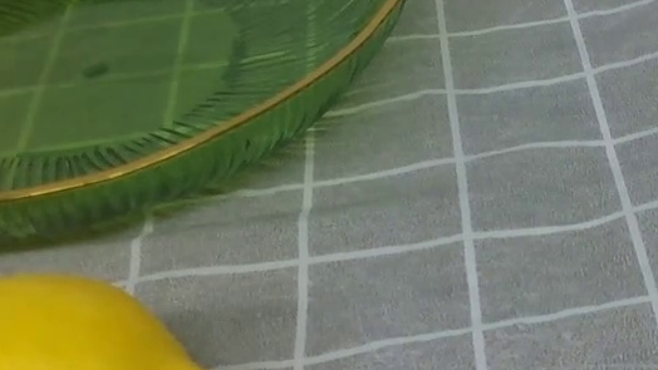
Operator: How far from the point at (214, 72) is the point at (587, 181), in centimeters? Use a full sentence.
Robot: The real-world distance between the point at (587, 181) and the point at (214, 72) is approximately 14.9 cm.
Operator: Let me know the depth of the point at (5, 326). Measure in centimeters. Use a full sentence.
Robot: The point at (5, 326) lies at roughly 25.4 cm from the camera.
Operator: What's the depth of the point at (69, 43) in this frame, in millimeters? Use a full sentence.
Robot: Measured from the camera, the point at (69, 43) is 461 mm away.
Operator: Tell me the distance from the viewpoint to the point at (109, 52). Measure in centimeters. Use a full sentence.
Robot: The camera is separated from the point at (109, 52) by 45.1 cm.
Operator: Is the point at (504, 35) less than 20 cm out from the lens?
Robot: no
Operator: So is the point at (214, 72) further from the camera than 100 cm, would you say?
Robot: no
